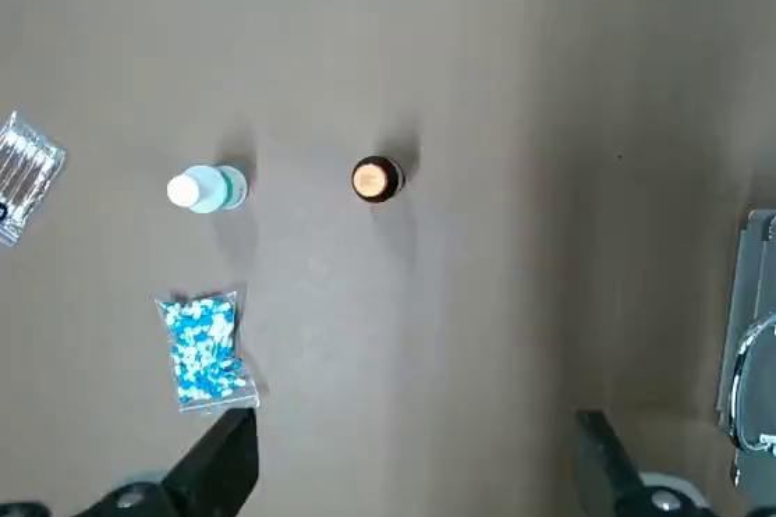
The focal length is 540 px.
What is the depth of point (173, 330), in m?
0.594
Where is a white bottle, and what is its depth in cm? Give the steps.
Pixel: (205, 190)
Opposite edges: (207, 166), (207, 212)
Size in pixels = 212 - 166 = 46 px
Actual size ~ 4.4 cm
Depth = focal length * actual size / size in pixels = 540 * 4.4 / 46 = 51.7 cm
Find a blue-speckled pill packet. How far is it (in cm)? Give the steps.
Pixel: (212, 378)
Opposite edges: (170, 361), (235, 347)
Size in pixels = sqrt((235 - 170)**2 + (361 - 347)**2) = 66 px
Actual size ~ 7.6 cm
Depth = focal length * actual size / size in pixels = 540 * 7.6 / 66 = 62.2 cm
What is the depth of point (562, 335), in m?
0.600
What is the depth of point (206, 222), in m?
0.589
